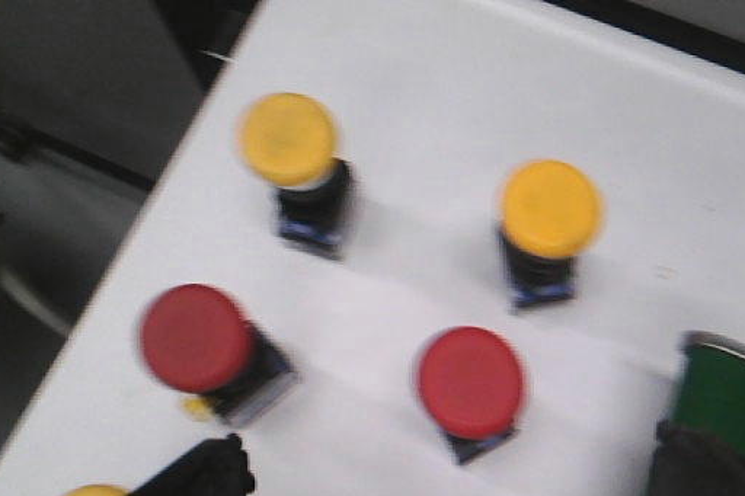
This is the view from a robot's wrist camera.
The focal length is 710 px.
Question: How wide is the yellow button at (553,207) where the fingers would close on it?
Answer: 37 mm

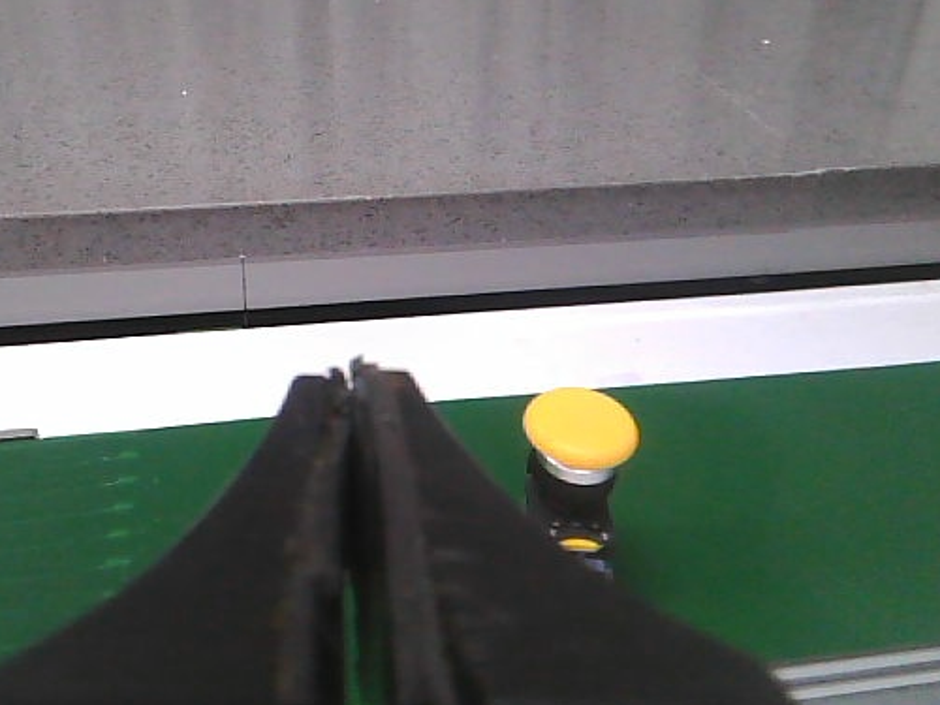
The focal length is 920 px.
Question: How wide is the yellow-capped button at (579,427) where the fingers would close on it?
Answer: 40 mm

